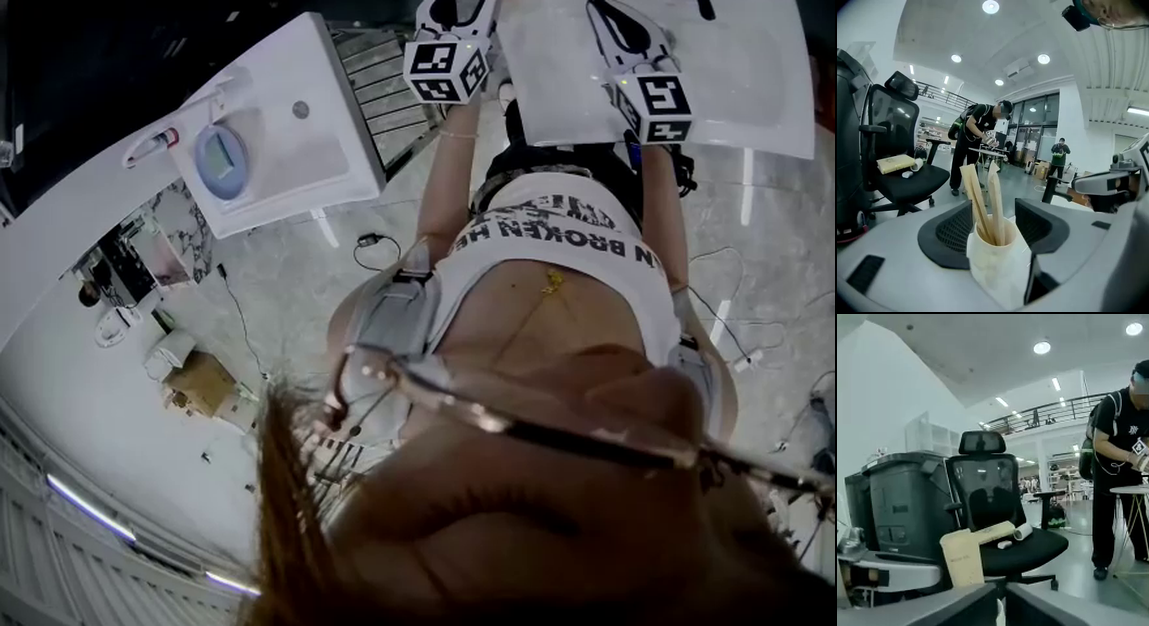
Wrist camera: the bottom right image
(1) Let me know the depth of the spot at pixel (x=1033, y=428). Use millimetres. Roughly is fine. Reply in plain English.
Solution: In this image, the depth of the spot at pixel (x=1033, y=428) is roughly 5715 millimeters.
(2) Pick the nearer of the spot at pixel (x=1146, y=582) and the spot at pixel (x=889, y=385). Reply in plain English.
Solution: Out of the spot at pixel (x=1146, y=582) and the spot at pixel (x=889, y=385), closest to the camera is the spot at pixel (x=1146, y=582).
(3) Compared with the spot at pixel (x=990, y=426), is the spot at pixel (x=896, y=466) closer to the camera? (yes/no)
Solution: Yes
